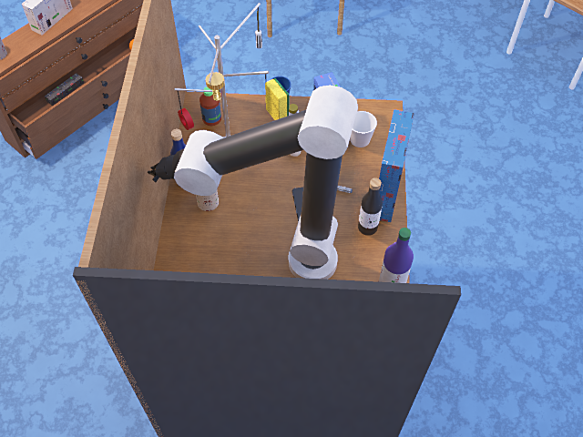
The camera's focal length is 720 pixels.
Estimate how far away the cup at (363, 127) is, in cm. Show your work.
Physical span ≈ 11.4 cm
Edge pixels: (358, 147), (368, 113)
Apparent span = √((368 − 358)² + (147 − 113)²) = 35 px
Depth = focal length × physical span / apparent span = 720 × 11.4 / 35 = 234.5 cm
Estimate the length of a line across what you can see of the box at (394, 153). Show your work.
Physical span ≈ 33.6 cm
Edge pixels: (380, 220), (404, 111)
Apparent span = √((404 − 380)² + (220 − 111)²) = 112 px
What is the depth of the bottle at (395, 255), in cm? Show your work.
Physical span ≈ 7.6 cm
Edge pixels: (384, 253), (413, 259)
Apparent span = √((413 − 384)² + (259 − 253)²) = 30 px
Depth = focal length × physical span / apparent span = 720 × 7.6 / 30 = 182.4 cm
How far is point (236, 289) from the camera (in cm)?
144.9
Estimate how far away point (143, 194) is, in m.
1.925
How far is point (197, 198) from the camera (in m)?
2.170
